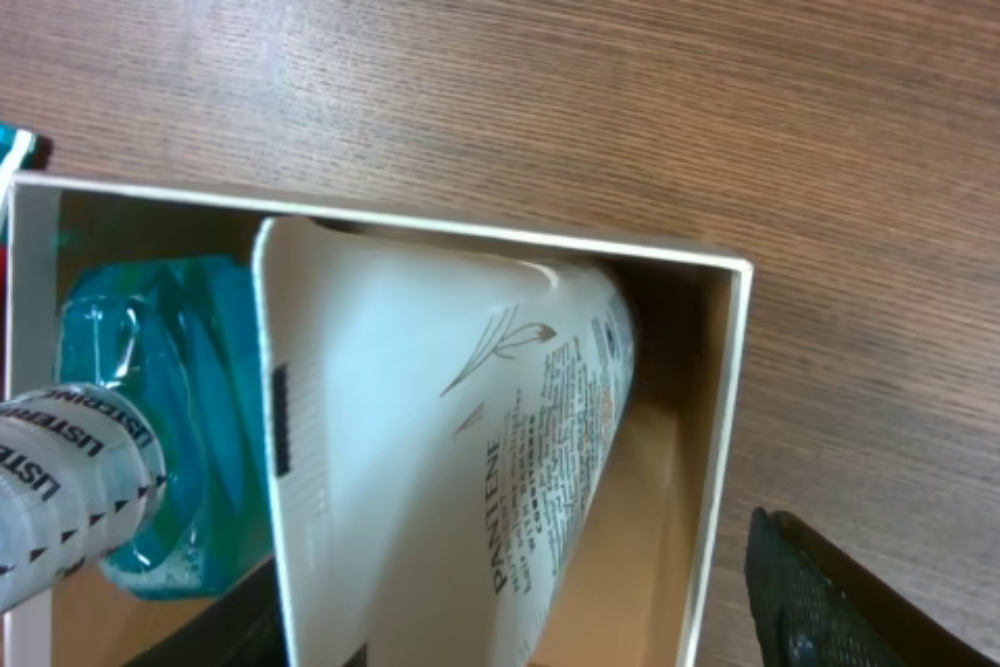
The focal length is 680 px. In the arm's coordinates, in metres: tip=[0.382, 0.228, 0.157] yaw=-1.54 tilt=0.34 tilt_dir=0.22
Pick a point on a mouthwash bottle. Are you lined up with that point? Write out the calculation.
Mouthwash bottle: pixel (109, 470)
Going straight down, the gripper lands at: (608, 339)
Offset right in the image ≈ -0.083 m
Offset up in the image ≈ 0.002 m
Image right, in the arm's axes = (cos(yaw), sin(yaw)) = (cos(-1.54), sin(-1.54)) = (0.031, -1.000)
Image up, in the arm's axes = (-sin(yaw), cos(yaw)) = (1.000, 0.031)
Move = offset right × image right + offset up × image up = -0.083 × (0.031, -1.000) + 0.002 × (1.000, 0.031) = (-0.001, 0.083) m
Target = tip + move = (0.382, 0.228) + (-0.001, 0.083) = (0.381, 0.311) m
Distance to move = √((-0.001)² + 0.083²) = 0.083 m
Lined up (within 0.02 m)? 0.083 ≥ 0.02, so no
